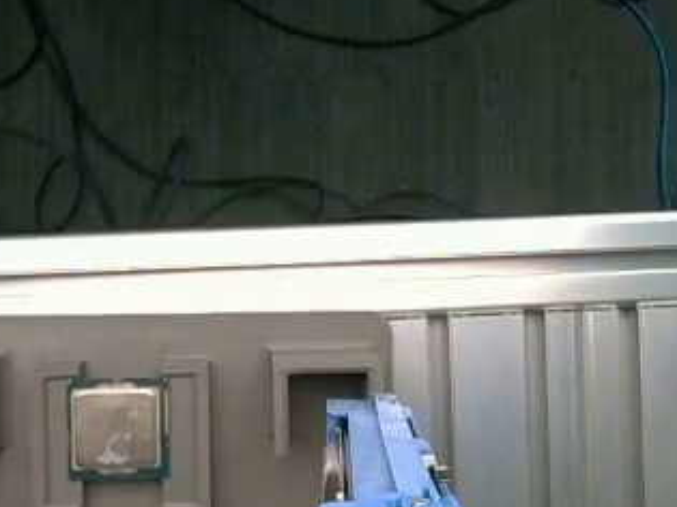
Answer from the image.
Prompt: am i right that the spot at pixel column 439, row 370 is further from camera than the spot at pixel column 454, row 99
(yes/no)
Response: No

Prompt: am i right that the spot at pixel column 95, row 280 is further from camera than the spot at pixel column 617, row 18
(yes/no)
Response: No

Prompt: am i right that the spot at pixel column 237, row 458 is further from camera than the spot at pixel column 48, row 211
(yes/no)
Response: No

Prompt: What distance separates the spot at pixel column 168, row 430 from the camera (centimeters)?
Response: 32 cm

